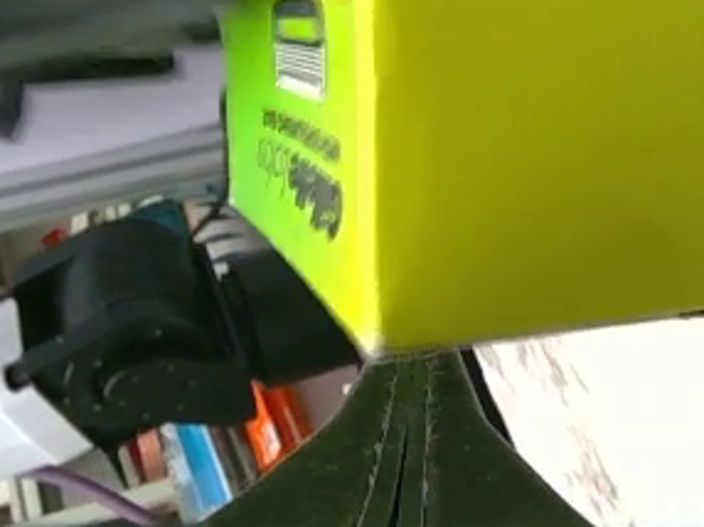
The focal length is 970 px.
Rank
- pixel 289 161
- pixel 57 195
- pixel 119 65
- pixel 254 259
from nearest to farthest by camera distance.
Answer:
pixel 289 161, pixel 119 65, pixel 254 259, pixel 57 195

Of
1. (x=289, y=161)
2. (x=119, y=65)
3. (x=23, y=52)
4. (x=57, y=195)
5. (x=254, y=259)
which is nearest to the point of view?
(x=289, y=161)

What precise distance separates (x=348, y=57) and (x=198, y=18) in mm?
59

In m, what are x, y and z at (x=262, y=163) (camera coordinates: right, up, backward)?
(-0.014, 0.016, -0.159)

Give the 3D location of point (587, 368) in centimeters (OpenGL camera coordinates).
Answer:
(6.4, -2.8, -25.8)

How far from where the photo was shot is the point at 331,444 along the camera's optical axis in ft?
0.331

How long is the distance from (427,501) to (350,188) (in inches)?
1.55

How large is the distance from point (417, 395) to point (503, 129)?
1.33 inches

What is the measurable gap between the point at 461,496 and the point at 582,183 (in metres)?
0.041

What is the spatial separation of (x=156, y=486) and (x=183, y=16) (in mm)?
2013

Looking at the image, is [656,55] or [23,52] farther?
[23,52]

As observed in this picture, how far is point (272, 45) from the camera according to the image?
14.8cm

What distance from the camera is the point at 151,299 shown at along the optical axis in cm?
39.1

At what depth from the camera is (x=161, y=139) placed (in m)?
0.768

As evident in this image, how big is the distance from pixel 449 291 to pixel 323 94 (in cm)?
3.1

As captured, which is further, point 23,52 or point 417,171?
point 23,52

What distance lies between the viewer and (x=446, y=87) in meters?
0.104

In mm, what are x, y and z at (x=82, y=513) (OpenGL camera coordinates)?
(-541, -505, -2043)

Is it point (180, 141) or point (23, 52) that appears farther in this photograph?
point (180, 141)

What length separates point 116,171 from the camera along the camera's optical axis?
2.495ft

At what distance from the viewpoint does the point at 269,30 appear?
15.0 cm

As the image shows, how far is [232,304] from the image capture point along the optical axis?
42.3 centimetres

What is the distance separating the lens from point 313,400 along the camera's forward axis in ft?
2.430
